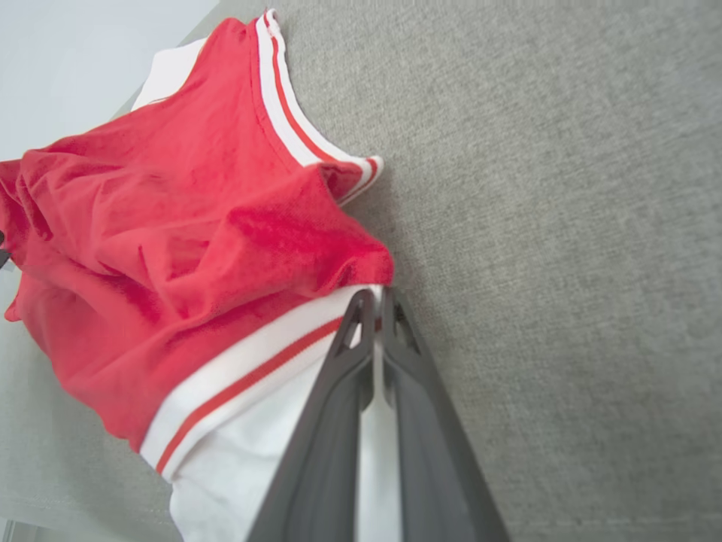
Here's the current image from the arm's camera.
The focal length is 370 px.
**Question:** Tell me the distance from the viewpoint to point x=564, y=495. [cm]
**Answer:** 9.0 centimeters

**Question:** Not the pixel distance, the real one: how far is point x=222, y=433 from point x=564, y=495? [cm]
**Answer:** 10.8 centimeters

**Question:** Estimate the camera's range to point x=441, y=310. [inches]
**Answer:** 4.3 inches

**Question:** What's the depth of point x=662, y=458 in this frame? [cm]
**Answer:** 8.0 centimeters

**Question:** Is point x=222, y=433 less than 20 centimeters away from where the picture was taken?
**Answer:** Yes

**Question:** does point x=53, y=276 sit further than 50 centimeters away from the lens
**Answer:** No

